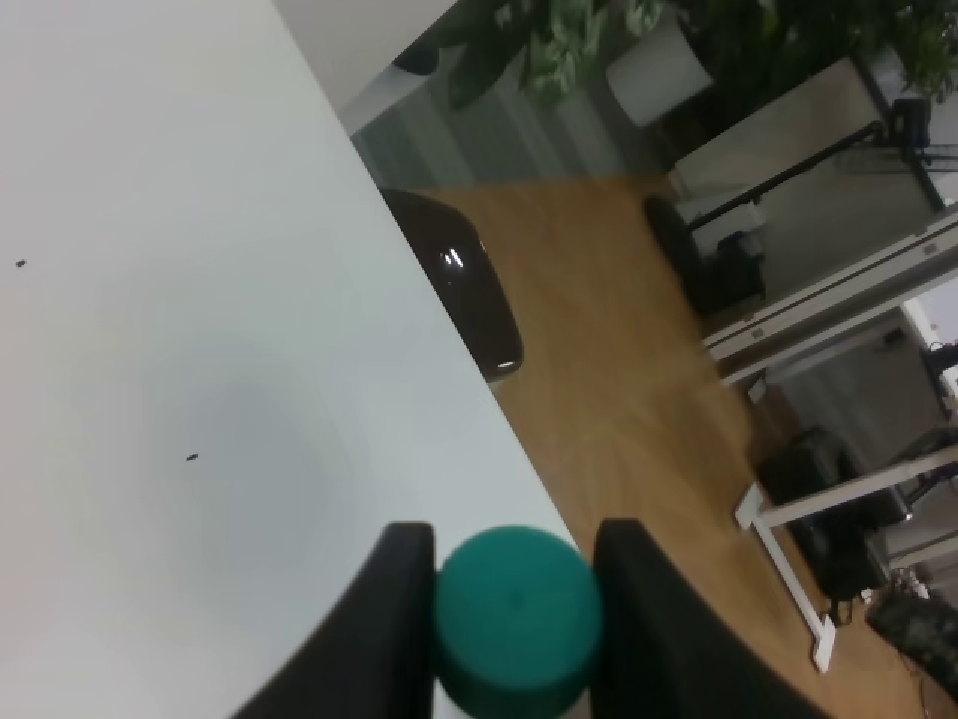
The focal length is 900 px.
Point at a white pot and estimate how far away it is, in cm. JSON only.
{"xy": [660, 74], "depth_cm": 375.0}
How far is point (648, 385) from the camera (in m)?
2.801
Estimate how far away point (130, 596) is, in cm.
35.6
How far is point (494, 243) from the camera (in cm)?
242.6
